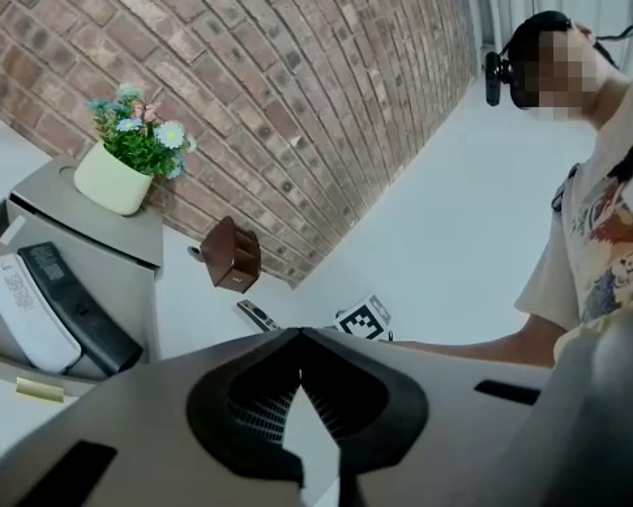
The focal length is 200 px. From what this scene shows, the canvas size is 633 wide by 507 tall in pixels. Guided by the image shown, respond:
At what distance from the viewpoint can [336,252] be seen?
935 mm

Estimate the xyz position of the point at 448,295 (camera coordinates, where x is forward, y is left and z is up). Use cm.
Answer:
(67.8, -49.5, -16.6)

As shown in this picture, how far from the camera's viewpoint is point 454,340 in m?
0.62

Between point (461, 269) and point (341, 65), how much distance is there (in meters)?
0.81

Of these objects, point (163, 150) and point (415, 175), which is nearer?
point (163, 150)

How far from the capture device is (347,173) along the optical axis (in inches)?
27.48

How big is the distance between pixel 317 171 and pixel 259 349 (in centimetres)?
61.4

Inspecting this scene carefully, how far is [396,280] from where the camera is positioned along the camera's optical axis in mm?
785

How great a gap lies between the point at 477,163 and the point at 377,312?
0.96 m

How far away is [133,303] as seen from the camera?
0.20 metres

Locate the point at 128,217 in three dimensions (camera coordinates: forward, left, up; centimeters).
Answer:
(24.6, 31.7, 5.5)

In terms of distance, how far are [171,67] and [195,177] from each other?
24.9cm

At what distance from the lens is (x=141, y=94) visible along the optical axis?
0.731 feet

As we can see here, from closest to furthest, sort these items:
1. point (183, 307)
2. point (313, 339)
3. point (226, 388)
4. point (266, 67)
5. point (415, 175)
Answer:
point (226, 388) < point (313, 339) < point (183, 307) < point (266, 67) < point (415, 175)

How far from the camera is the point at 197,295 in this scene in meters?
0.34

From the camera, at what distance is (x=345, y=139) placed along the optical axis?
1.947ft

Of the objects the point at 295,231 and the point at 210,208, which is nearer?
the point at 210,208

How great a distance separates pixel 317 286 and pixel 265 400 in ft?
2.78

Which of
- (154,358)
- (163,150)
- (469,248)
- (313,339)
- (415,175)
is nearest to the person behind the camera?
(313,339)

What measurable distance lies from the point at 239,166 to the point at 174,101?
0.714 feet

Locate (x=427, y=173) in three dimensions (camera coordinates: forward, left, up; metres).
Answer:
(0.859, -0.549, 0.380)

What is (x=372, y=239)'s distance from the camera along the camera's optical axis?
88.1 centimetres

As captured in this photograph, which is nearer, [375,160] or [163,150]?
[163,150]
